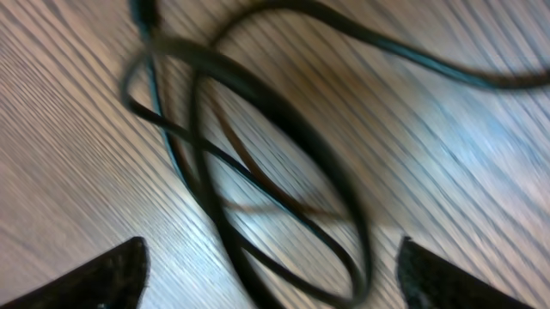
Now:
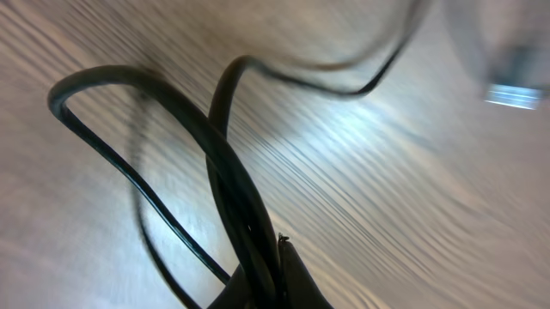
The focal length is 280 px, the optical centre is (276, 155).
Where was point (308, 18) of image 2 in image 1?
[459, 50]
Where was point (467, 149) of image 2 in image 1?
out of view
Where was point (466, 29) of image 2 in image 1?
out of view
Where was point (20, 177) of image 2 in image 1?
[59, 204]
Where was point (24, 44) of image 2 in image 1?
[69, 60]
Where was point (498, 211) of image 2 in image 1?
out of view
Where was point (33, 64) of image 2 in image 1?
[76, 85]
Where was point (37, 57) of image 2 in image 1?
[80, 76]
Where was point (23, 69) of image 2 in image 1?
[66, 89]
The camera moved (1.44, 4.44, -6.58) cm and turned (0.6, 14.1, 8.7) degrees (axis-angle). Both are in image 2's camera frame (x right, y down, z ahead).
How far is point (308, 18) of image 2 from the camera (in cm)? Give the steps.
In image 1: (459, 50)
Lens distortion: small
Without the rotation = (459, 50) rotated by (-0.6, -14.1, -8.7) degrees = (358, 46)
Disparity in x = 358 − 308 = 50 px
Pixels from centre = 358 − 276 = 82 px
Depth = (focal length × move right − pixels from centre × move ahead) ÷ disparity = (280 × 1.44 − 82 × (-6.58)) ÷ 50 = (403.2 − (-539.56)) ÷ 50 = 942.76 ÷ 50 = 18.9 cm
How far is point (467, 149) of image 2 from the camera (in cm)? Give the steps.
In image 1: out of view, so can't triangulate
Depth ≈ 22.6 cm
